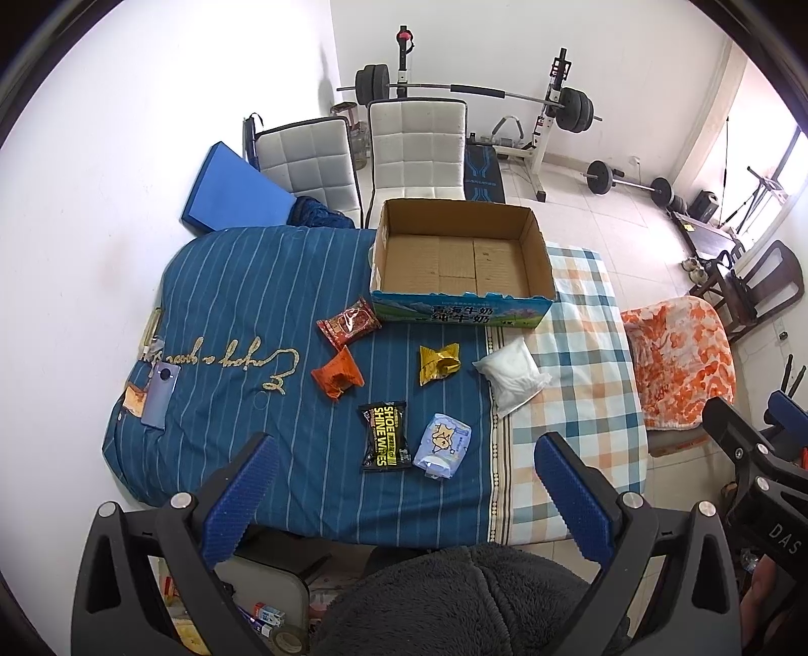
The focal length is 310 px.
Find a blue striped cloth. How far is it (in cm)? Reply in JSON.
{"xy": [259, 288], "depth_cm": 61.9}
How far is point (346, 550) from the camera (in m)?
1.01
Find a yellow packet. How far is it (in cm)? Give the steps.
Position in the image: (442, 363)
Edges: (420, 365), (460, 362)
Span in pixels = √((460 - 420)² + (365 - 362)²) = 40 px
Real span ≈ 6.9 cm
Distance = focal length × real span / span in pixels = 310 × 6.9 / 40 = 53.5 cm
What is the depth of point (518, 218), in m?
0.62
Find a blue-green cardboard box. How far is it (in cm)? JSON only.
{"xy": [472, 263], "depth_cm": 65.2}
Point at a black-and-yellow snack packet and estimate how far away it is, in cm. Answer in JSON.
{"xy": [388, 454], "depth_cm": 48.9}
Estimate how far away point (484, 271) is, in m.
0.64
